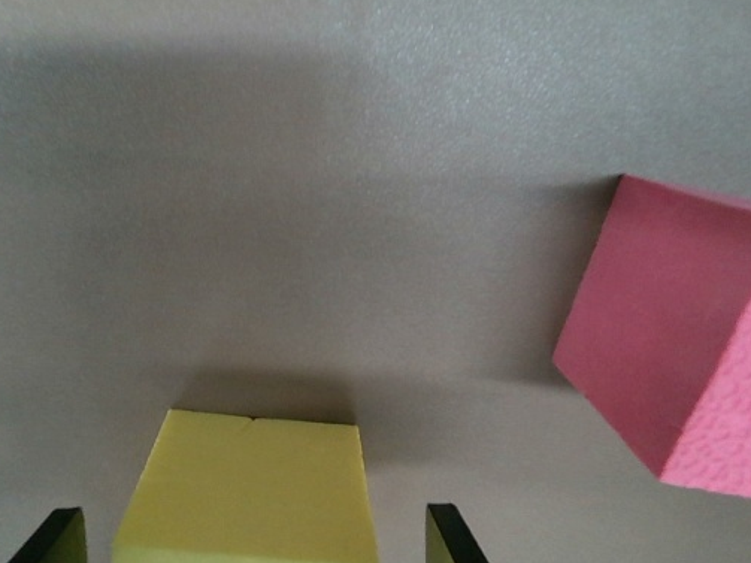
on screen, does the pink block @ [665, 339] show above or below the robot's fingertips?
above
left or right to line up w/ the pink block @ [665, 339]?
right
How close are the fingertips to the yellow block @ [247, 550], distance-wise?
31 mm
